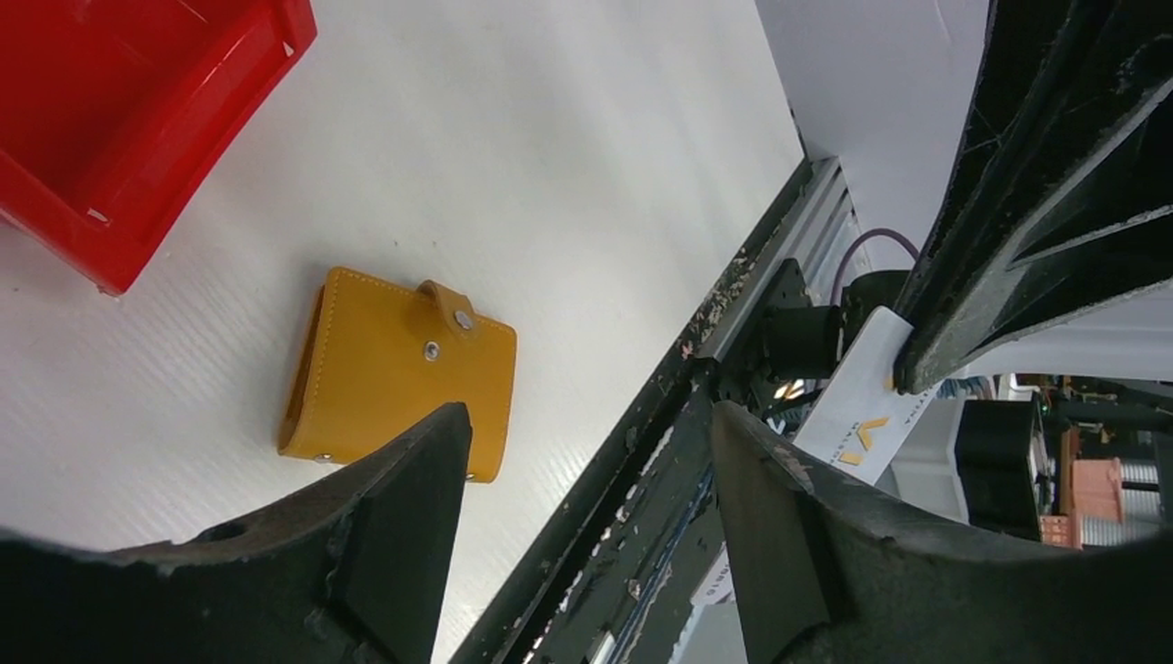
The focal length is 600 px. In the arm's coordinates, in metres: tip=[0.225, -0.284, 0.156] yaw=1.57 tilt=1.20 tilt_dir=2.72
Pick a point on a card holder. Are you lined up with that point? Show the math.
Card holder: pixel (404, 353)
Where the gripper would land, going straight down: (352, 411)
Offset right in the image ≈ 0.022 m
Offset up in the image ≈ 0.025 m
Image right, in the arm's axes = (cos(yaw), sin(yaw)) = (cos(1.57), sin(1.57)) = (0.001, 1.000)
Image up, in the arm's axes = (-sin(yaw), cos(yaw)) = (-1.000, 0.001)
Move = offset right · image right + offset up · image up = 0.022 · (0.001, 1.000) + 0.025 · (-1.000, 0.001) = (-0.025, 0.022) m
Target = tip + move = (0.225, -0.284) + (-0.025, 0.022) = (0.200, -0.262) m
Length of the move = √((-0.025)² + 0.022²) = 0.033 m
Lined up (within 0.02 m)? 0.033 ≥ 0.02, so no
